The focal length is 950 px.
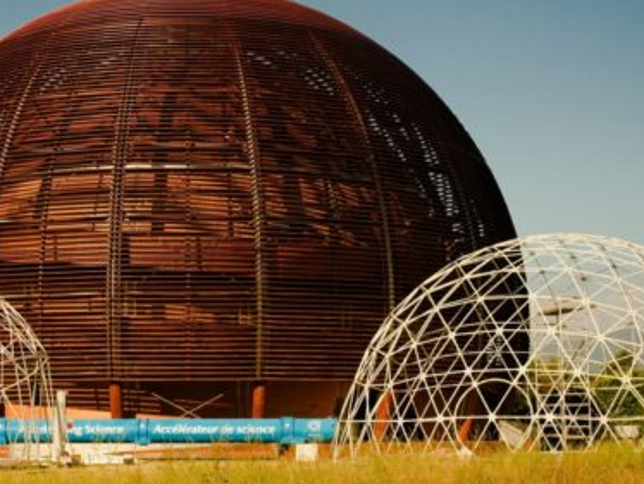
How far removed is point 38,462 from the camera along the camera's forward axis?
2061 cm

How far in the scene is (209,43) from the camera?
28688 millimetres

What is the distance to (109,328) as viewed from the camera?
25.1m

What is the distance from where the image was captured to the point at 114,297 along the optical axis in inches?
989

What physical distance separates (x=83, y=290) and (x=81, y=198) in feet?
8.40

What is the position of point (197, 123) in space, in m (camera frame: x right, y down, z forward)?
(-3.52, -3.36, 26.76)

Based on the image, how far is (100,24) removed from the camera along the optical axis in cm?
2954

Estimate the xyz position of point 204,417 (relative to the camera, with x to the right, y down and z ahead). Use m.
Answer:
(-3.36, 5.02, 26.95)

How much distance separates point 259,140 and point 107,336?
685cm

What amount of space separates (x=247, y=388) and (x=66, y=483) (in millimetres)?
14687

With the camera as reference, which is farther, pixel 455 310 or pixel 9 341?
pixel 455 310

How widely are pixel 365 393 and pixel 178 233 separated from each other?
25.9 ft

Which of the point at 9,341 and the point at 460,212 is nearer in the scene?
the point at 9,341

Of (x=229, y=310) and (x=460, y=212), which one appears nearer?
(x=229, y=310)

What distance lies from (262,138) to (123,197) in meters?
4.23

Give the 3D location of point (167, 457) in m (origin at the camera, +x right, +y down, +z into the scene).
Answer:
(-3.76, 5.27, 22.98)

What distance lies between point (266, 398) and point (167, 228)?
5.52 m

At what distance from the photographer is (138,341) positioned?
989 inches

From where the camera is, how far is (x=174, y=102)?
1066 inches

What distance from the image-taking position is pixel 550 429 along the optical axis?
33.4m

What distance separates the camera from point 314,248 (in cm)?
2638
